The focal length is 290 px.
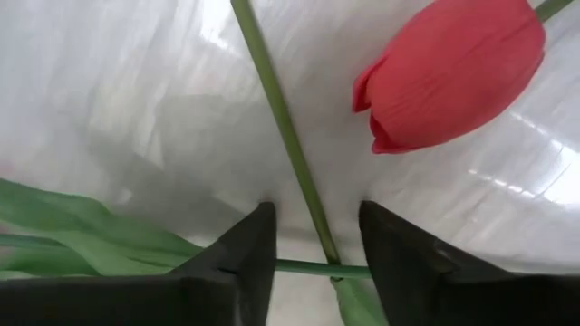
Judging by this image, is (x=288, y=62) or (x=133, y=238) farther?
(x=133, y=238)

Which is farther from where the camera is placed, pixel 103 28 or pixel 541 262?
pixel 541 262

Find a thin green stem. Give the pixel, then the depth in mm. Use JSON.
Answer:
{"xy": [285, 127], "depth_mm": 92}

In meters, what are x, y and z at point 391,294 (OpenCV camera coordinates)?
(0.027, 0.036, 0.081)

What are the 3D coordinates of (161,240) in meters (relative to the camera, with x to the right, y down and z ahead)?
(-0.048, 0.027, 0.108)

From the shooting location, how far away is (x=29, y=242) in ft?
0.356

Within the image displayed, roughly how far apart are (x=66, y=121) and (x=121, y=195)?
0.094ft

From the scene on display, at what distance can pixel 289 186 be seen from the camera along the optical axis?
0.329 feet

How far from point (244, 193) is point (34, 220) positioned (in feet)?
0.243

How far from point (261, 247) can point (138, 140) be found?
5.4 centimetres

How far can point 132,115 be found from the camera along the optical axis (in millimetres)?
91

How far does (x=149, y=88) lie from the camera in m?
0.088

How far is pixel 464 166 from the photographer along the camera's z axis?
97mm

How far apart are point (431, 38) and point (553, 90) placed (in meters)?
0.055

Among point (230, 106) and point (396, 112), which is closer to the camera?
point (396, 112)

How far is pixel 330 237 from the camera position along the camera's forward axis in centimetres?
10.6

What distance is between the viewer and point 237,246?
0.232 ft

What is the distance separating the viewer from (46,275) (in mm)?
115
